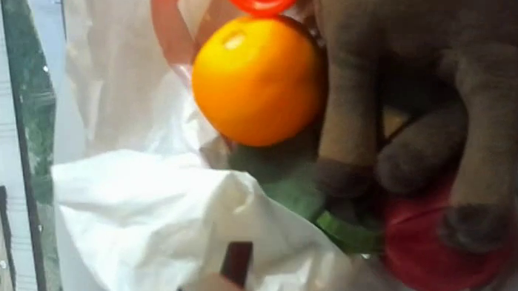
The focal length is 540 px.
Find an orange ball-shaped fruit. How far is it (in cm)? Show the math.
Location: (257, 79)
Endpoints: (258, 18), (258, 146)
Size in pixels = 146 - 18 = 128 px
Real size ≈ 6.8 cm
Distance = focal length · real size / size in pixels = 540 · 6.8 / 128 = 28.7 cm
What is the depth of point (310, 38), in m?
0.29
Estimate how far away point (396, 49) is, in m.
0.26
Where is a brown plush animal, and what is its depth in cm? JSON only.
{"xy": [402, 14], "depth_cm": 25.1}
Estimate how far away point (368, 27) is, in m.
0.26
